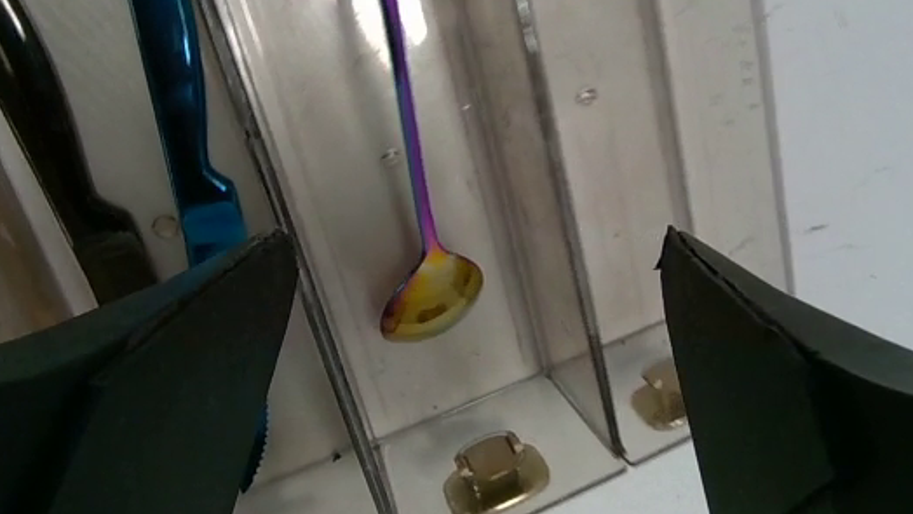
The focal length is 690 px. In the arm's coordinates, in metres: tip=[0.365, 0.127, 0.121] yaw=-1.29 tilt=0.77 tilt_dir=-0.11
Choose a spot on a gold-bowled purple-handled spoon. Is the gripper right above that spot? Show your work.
Gold-bowled purple-handled spoon: pixel (406, 122)
Going straight down, the gripper lands at: (386, 161)
Error right in the picture ~ 0.005 m
Error up in the picture ~ 0.015 m
Picture right, in the arm's axes = (cos(yaw), sin(yaw)) = (cos(-1.29), sin(-1.29)) = (0.277, -0.961)
Picture up, in the arm's axes = (-sin(yaw), cos(yaw)) = (0.961, 0.277)
Move = error right * picture right + error up * picture up = 0.005 * (0.277, -0.961) + 0.015 * (0.961, 0.277) = (0.016, -0.001) m
New position = tip + move = (0.365, 0.127) + (0.016, -0.001) = (0.381, 0.126) m
Length of the move = sqrt(0.016**2 + (-0.001)**2) = 0.016 m
Lined up (within 0.02 m)? 0.016 < 0.02, so yes
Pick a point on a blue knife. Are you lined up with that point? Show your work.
Blue knife: pixel (168, 35)
Going straight down, the gripper lands at: (386, 161)
Error right in the picture ~ -0.068 m
Error up in the picture ~ 0.045 m
Picture right, in the arm's axes = (cos(yaw), sin(yaw)) = (cos(-1.29), sin(-1.29)) = (0.277, -0.961)
Picture up, in the arm's axes = (-sin(yaw), cos(yaw)) = (0.961, 0.277)
Move = error right * picture right + error up * picture up = -0.068 * (0.277, -0.961) + 0.045 * (0.961, 0.277) = (0.024, 0.078) m
New position = tip + move = (0.365, 0.127) + (0.024, 0.078) = (0.389, 0.205) m
Length of the move = sqrt(0.024**2 + 0.078**2) = 0.082 m
Lined up (within 0.02 m)? 0.082 >= 0.02, so no
